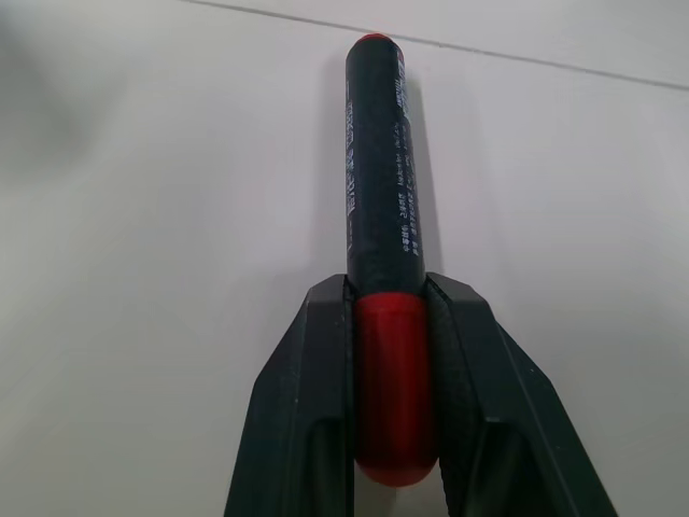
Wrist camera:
Input: What's farther from the viewpoint: the red marker at x=383, y=163 or pixel x=261, y=379? Use a full sentence.
Output: When the red marker at x=383, y=163 and pixel x=261, y=379 are compared by camera distance, the farther is the red marker at x=383, y=163.
Input: Is pixel x=435, y=151 out past 3 inches from the camera? (Y/N)
Output: Y.
Input: Looking at this photo, what's the depth of pixel x=434, y=386? Tell me briefly.
Output: Pixel x=434, y=386 has a depth from the camera of 3.0 inches.
Input: Of pixel x=523, y=72 and pixel x=441, y=442, which one is farther from the camera? Use a full sentence.
Output: As for pixel x=441, y=442 and pixel x=523, y=72, the farther away is pixel x=523, y=72.
Input: Which has the lower depth value, pixel x=433, y=51 or pixel x=404, y=430? Use a full sentence.
Output: Weighing pixel x=433, y=51 against pixel x=404, y=430 for camera distance, the nearer is pixel x=404, y=430.
Input: How far apart, point to point, are pixel x=435, y=151 and the red marker at x=383, y=163? Use a full sentence.
Output: The distance of pixel x=435, y=151 from the red marker at x=383, y=163 is about 1.5 inches.
